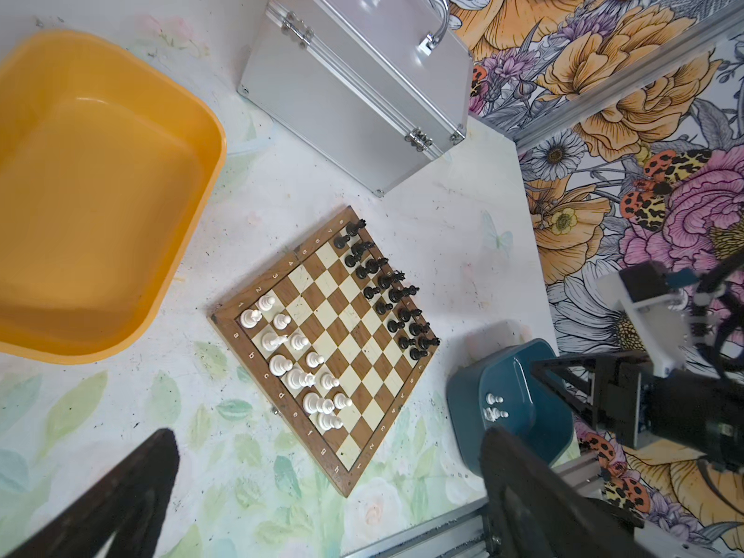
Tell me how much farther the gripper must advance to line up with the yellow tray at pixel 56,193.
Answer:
22.0 centimeters
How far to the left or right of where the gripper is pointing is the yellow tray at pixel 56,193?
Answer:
left 24.3 centimeters
